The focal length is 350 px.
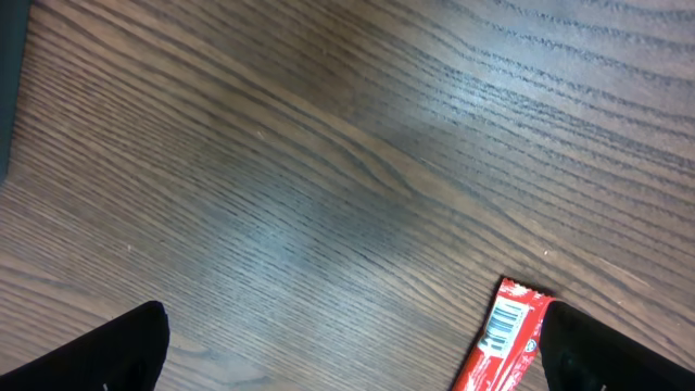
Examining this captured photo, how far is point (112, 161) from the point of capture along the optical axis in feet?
0.569

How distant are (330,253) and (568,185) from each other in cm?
11.7

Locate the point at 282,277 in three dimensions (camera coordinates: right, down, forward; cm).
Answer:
(-3.5, 4.3, 19.0)

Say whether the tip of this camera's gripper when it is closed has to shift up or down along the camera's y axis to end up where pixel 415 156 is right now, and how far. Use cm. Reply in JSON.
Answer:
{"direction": "up", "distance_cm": 5.2}

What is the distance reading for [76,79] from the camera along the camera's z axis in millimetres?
160

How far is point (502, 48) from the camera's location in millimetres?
143

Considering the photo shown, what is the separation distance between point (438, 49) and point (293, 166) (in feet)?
0.267

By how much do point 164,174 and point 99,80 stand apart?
0.163 feet

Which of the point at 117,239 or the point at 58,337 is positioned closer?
the point at 117,239

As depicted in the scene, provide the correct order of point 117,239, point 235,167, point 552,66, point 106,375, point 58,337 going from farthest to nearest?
point 58,337
point 117,239
point 235,167
point 552,66
point 106,375

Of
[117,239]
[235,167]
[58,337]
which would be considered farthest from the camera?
[58,337]

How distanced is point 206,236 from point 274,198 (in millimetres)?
44

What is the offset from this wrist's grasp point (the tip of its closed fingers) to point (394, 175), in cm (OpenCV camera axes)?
(2.2, -4.4, 7.0)

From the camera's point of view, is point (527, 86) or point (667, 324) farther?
point (667, 324)

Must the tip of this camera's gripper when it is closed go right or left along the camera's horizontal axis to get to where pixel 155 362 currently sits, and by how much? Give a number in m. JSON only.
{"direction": "left", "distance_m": 0.049}

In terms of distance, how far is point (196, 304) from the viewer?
0.201 metres

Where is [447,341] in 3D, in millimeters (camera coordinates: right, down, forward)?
(55, 81, 196)

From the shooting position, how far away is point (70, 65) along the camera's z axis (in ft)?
0.519

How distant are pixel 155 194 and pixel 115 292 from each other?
0.072 meters

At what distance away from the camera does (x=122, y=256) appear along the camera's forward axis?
0.635 feet

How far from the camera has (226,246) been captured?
0.186 metres

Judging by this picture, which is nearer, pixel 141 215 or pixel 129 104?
pixel 129 104

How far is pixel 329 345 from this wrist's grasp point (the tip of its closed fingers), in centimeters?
12.1

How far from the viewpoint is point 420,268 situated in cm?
18.1

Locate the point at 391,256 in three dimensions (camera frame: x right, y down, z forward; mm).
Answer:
(22, 31, 180)

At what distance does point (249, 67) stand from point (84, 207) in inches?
4.67

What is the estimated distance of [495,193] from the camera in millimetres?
164
